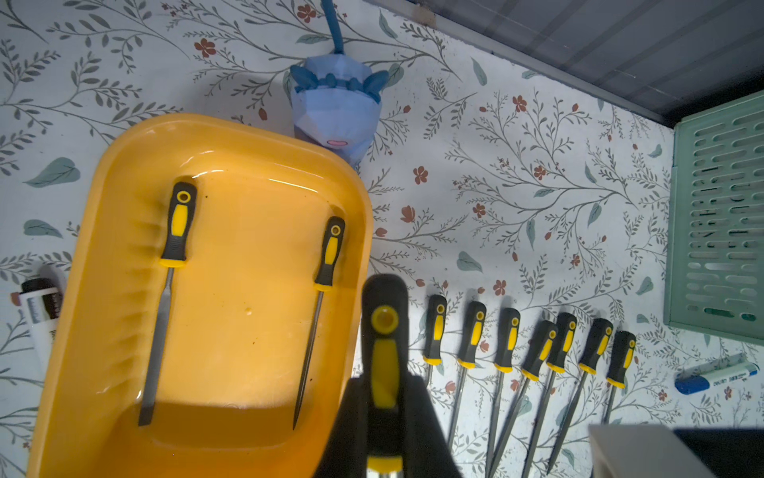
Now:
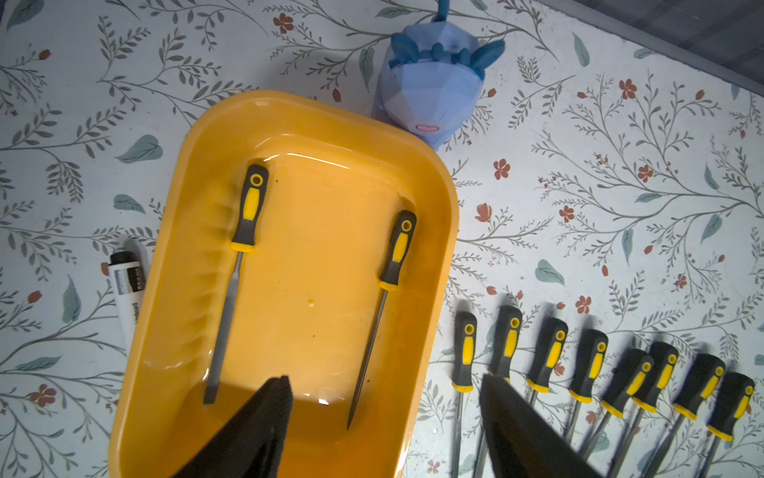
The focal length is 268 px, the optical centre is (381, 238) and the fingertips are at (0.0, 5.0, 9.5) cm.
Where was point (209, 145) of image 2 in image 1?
[128, 166]
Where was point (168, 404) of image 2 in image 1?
[94, 432]
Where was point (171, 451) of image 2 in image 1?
out of view
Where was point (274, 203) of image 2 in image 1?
[205, 218]
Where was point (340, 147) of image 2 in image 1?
[267, 161]
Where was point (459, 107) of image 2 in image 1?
[361, 125]
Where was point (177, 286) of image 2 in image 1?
[100, 308]
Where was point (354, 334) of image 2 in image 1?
[294, 337]
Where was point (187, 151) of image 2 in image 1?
[102, 173]
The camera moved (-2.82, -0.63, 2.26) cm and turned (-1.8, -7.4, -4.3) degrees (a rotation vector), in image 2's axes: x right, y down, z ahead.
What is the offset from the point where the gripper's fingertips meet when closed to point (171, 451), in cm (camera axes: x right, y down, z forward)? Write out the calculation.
Same point in image 1: out of view, so can't triangulate
Estimated depth ≈ 17.7 cm
Right of the camera ≈ -14.0 cm
Down from the camera ≈ 13.2 cm
Offset = (right, down, depth) - fingertips = (-14.0, 13.2, 17.7) - (0.0, 5.0, 9.5) = (-14.0, 8.2, 8.2) cm
Between the fingers? no
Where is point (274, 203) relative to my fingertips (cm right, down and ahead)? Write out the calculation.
Same point in image 1: (205, 218)
Lens distortion: small
With the camera's turn undone = (205, 218) rotated by (1.8, 7.4, 4.3) degrees = (252, 200)
Parallax in x = 252 - 274 = -22 px
Pixels from centre = 252 - 381 = -129 px
Depth = (focal length * move right - pixels from centre * move ahead) / parallax = (268 * (-2.82) - (-129) * 2.26) / (-22) = (-755.76 - (-291.54)) / (-22) = -464.22 / (-22) = 21.1 cm
Right of the camera ≈ -8.4 cm
Down from the camera ≈ -2.6 cm
Offset = (right, down, depth) - fingertips = (-8.4, -2.6, 21.1) - (0.0, 5.0, 9.5) = (-8.4, -7.6, 11.6) cm
Between the fingers? no
